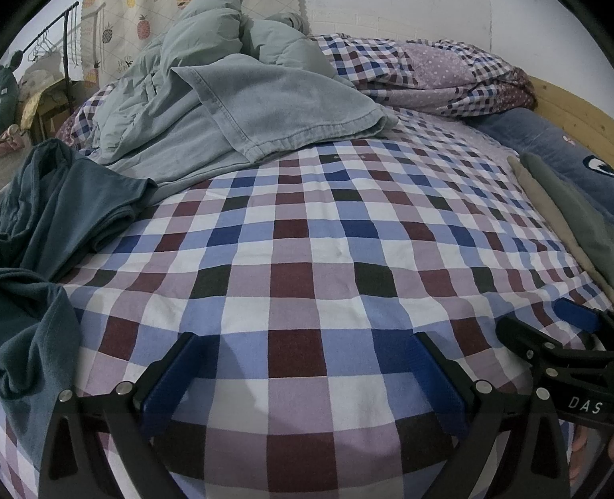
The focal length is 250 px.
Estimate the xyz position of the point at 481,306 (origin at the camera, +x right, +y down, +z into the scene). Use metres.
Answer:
(0.110, 0.034, 0.123)

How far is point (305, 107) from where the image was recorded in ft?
1.000

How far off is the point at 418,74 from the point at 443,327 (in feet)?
2.545

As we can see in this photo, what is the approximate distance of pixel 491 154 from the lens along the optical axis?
1.350 feet

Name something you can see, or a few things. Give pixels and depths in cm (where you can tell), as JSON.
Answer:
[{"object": "loose garment", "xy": [268, 104], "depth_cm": 29.6}, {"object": "checked sheet", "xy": [307, 244], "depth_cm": 16.1}, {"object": "bunched duvet", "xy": [438, 76], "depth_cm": 54.6}, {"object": "crumpled shirt", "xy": [48, 212]}]

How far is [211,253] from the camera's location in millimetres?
159

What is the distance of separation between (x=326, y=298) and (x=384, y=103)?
700 millimetres

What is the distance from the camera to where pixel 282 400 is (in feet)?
0.263

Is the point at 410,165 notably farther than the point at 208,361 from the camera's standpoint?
Yes

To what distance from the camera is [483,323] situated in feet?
0.361

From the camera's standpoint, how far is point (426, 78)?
55.6 centimetres

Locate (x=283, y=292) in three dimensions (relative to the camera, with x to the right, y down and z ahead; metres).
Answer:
(-0.012, 0.023, 0.128)

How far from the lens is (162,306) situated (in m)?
0.118

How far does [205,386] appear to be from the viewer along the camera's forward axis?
83 mm

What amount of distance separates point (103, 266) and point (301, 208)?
0.177 metres

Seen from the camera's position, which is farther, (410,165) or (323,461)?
(410,165)

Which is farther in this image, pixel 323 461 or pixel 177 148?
pixel 177 148
